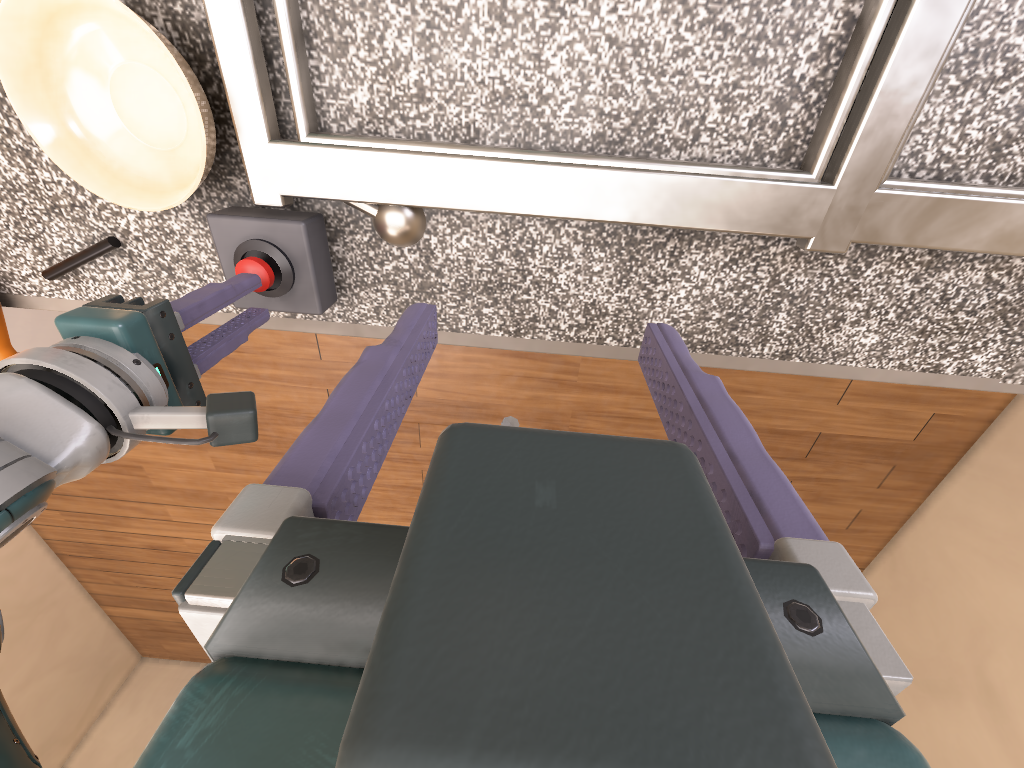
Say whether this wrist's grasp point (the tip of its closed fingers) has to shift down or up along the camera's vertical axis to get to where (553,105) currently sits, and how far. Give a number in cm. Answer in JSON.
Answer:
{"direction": "up", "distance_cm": 20.9}

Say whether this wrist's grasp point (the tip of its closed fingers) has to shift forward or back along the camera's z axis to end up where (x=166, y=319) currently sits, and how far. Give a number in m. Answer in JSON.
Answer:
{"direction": "forward", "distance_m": 0.097}

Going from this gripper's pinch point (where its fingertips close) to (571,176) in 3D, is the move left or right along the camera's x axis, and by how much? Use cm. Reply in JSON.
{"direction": "right", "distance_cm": 3.9}

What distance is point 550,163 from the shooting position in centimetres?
34.9

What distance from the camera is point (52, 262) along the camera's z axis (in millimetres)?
448

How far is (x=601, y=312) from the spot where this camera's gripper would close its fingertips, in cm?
29.2

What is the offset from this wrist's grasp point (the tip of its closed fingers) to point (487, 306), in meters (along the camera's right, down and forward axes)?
(-0.037, -0.062, 0.278)

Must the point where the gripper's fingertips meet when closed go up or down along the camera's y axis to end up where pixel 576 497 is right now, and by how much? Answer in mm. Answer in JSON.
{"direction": "down", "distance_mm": 32}

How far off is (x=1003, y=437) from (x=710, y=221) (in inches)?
77.49

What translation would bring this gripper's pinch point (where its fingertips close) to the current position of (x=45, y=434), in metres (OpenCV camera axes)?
(-0.236, 0.045, 0.036)

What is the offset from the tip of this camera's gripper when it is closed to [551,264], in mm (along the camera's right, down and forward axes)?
(28, -98, 250)

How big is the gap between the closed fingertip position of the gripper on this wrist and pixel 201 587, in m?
0.129

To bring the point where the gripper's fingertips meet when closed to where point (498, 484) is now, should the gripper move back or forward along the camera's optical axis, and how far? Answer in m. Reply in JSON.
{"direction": "back", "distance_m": 0.124}

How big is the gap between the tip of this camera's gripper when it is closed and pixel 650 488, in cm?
12.7

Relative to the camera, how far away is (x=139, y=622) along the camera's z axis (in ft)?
8.973

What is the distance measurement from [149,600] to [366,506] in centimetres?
180.3

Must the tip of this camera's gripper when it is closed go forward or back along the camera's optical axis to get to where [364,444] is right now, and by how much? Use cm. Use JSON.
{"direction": "back", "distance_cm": 7.1}

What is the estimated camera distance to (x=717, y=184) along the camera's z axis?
34.9 centimetres

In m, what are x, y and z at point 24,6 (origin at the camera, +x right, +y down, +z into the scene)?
(-0.345, -0.267, 0.298)

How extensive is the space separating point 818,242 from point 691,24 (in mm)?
205
